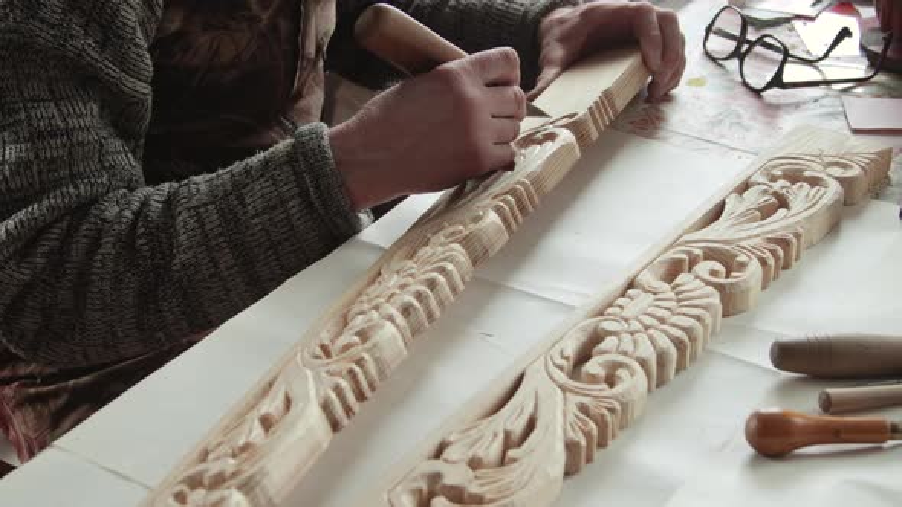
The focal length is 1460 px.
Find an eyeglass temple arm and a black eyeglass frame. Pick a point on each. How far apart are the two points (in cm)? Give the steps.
Eyeglass temple arm: pixel (847, 80), depth ≈ 120.2 cm
Black eyeglass frame: pixel (783, 52), depth ≈ 120.3 cm
Gap across the image ≈ 5.7 cm
Depth gap = 120.3 - 120.2 = 0.1 cm
Straight-line distance = √(gap across the image² + depth gap²) = √(5.7² + 0.1²) = 5.7 cm
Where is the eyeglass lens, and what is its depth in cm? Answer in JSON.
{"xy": [762, 61], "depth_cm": 123.8}
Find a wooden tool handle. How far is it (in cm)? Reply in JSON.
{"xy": [809, 431], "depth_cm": 82.5}
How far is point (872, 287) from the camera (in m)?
0.951
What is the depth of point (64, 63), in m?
0.927
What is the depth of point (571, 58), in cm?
117.2
